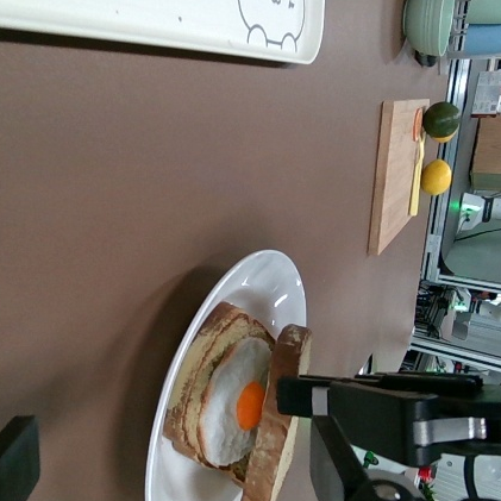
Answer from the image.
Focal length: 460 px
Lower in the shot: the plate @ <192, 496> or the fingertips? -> the plate @ <192, 496>
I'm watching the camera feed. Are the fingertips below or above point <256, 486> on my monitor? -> above
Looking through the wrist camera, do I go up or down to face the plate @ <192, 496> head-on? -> down
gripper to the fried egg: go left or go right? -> right
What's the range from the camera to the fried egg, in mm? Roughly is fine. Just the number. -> 312
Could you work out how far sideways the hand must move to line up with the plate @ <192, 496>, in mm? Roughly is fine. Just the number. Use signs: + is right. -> +1
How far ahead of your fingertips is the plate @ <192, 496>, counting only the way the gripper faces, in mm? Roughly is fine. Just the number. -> 153
